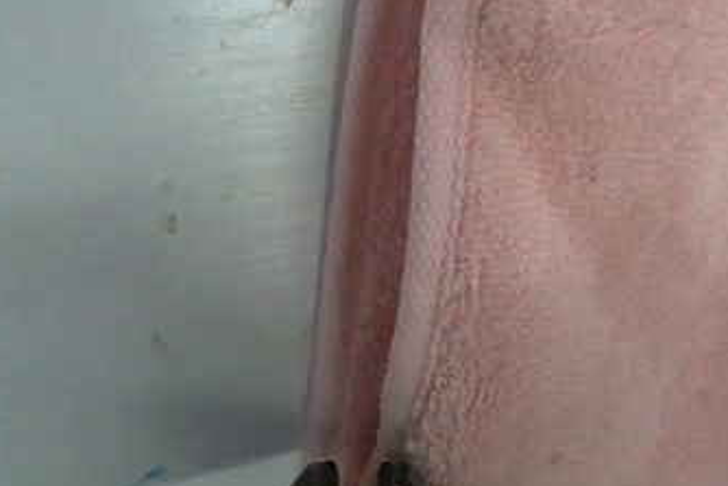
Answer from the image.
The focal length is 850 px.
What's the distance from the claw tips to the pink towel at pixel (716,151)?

0.079 m in a straight line.

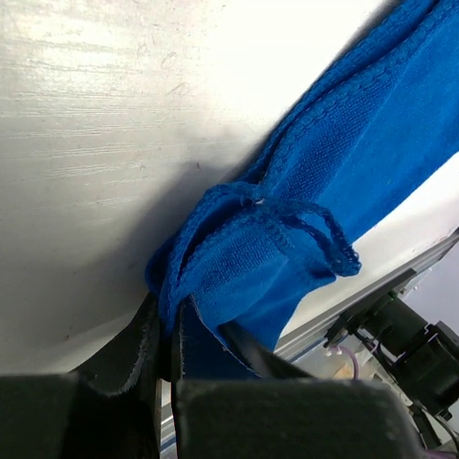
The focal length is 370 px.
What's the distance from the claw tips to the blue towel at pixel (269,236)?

0.044 m in a straight line.

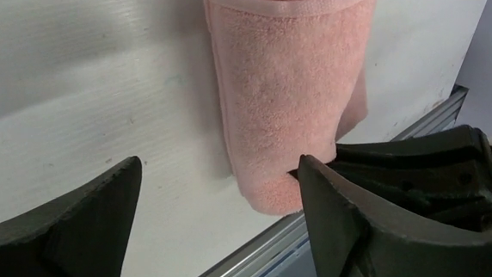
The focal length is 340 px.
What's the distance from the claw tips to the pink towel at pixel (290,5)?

0.076 m in a straight line.

